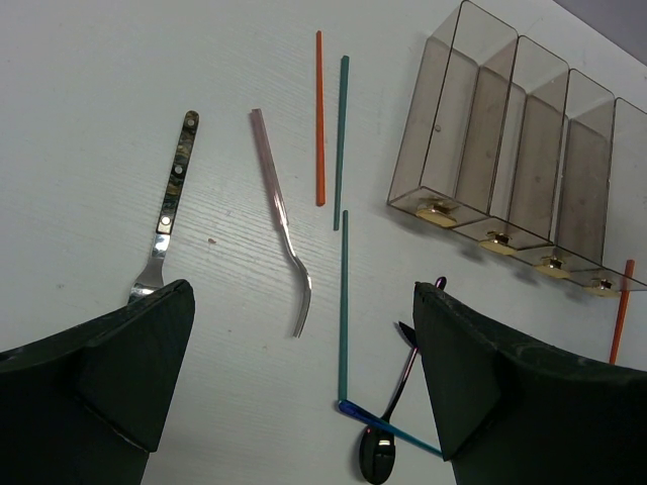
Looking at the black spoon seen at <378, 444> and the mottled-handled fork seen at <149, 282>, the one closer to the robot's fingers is the mottled-handled fork.
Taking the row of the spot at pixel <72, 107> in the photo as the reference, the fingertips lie below it.
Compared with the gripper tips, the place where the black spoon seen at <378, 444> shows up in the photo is lower.
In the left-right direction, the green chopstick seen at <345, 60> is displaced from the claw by 3.4 centimetres to the right.
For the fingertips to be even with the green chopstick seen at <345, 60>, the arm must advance 33.7 centimetres.
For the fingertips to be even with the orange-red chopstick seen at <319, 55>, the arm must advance 33.1 centimetres.
